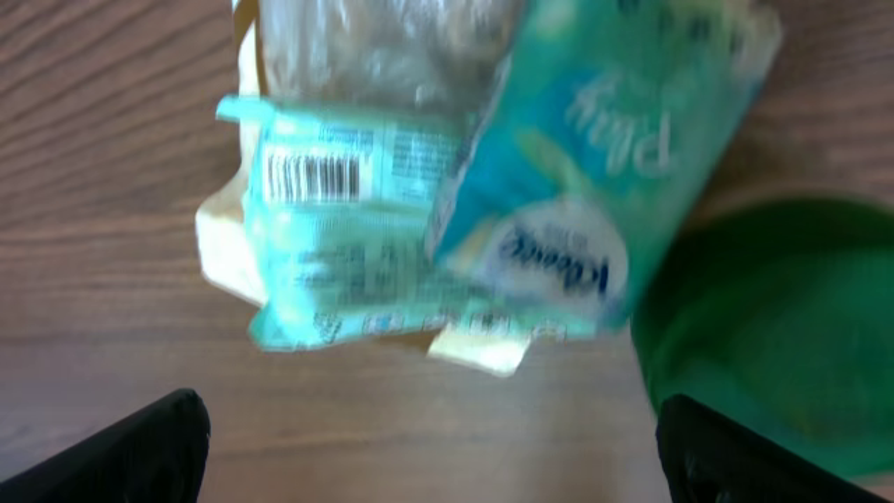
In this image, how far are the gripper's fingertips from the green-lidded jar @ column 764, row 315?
Close to 6.9 cm.
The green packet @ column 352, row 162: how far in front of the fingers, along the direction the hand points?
Roughly 4.8 cm.
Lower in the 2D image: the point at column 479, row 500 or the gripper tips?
The point at column 479, row 500 is lower in the 2D image.
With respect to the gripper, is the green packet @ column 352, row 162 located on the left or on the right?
It's left for the green packet @ column 352, row 162.
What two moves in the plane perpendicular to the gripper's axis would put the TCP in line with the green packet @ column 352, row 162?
It's 2.4 cm to the left and 4.2 cm up in the gripper's frame.
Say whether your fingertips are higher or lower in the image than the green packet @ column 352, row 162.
The fingertips are lower in the image.
